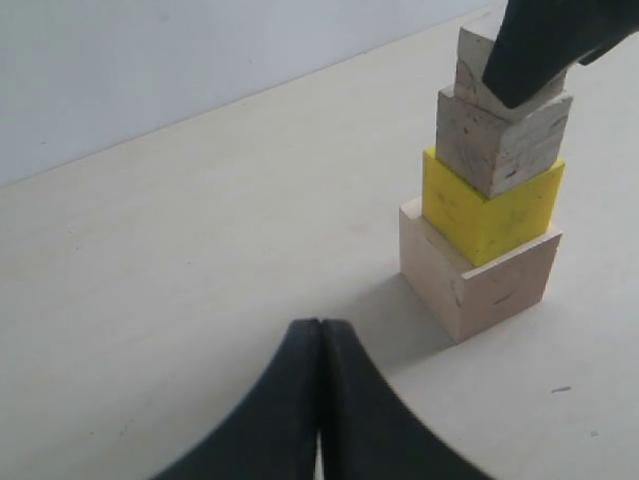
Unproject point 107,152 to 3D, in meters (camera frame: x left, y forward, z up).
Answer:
(0.247, 0.610, 0.102)

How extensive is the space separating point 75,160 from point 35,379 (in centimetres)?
28.1

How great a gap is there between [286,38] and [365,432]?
2.035 feet

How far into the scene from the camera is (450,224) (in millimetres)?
344

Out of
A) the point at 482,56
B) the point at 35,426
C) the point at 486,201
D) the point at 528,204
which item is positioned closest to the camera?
the point at 482,56

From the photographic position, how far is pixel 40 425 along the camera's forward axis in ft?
1.281

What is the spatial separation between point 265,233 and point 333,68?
11.61 inches

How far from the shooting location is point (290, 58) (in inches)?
25.57

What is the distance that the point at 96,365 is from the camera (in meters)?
0.419

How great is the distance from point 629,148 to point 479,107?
328 mm

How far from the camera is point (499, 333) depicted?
0.396m

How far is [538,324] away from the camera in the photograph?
39.8cm

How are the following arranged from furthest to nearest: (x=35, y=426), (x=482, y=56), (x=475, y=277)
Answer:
1. (x=35, y=426)
2. (x=475, y=277)
3. (x=482, y=56)

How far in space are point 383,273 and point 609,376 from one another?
17.7cm

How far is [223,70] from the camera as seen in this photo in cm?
61.8

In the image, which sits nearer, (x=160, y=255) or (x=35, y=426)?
(x=35, y=426)

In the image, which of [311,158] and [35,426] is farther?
[311,158]

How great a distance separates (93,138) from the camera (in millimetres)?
598

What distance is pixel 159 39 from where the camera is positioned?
560 millimetres

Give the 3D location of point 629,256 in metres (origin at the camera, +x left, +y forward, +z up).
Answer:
(-0.252, 0.430, -0.013)

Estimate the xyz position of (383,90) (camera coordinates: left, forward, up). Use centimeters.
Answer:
(-7.8, 63.2, 18.2)

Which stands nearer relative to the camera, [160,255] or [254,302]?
[254,302]

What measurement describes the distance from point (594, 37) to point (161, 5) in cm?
46.1
